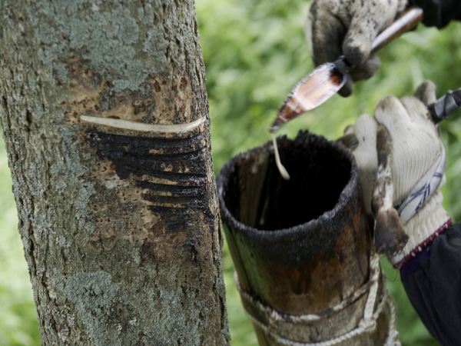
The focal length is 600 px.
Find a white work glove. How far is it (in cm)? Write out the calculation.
Position in the image: (407, 165)
Edge pixels: (395, 98), (421, 248)
Span in pixels = √((421 − 395)² + (248 − 98)²) = 152 px
Actual span ≈ 11.9 cm
Distance = focal length × actual span ÷ span in pixels = 600 × 11.9 ÷ 152 = 47.0 cm
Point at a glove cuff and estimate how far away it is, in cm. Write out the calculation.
Position in the image: (423, 229)
Edge pixels: (396, 267), (442, 195)
Span in pixels = √((442 − 396)² + (267 − 195)²) = 85 px
Actual span ≈ 6.7 cm
Distance = focal length × actual span ÷ span in pixels = 600 × 6.7 ÷ 85 = 47.3 cm
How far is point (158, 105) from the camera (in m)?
0.355
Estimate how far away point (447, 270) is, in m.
0.438
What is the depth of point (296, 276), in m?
0.415
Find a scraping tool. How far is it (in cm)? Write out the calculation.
Position in the image: (336, 74)
Edge pixels: (270, 128), (421, 9)
Span in pixels = √((421 − 270)² + (128 − 9)²) = 192 px
Actual span ≈ 15.3 cm
Distance = focal length × actual span ÷ span in pixels = 600 × 15.3 ÷ 192 = 47.8 cm
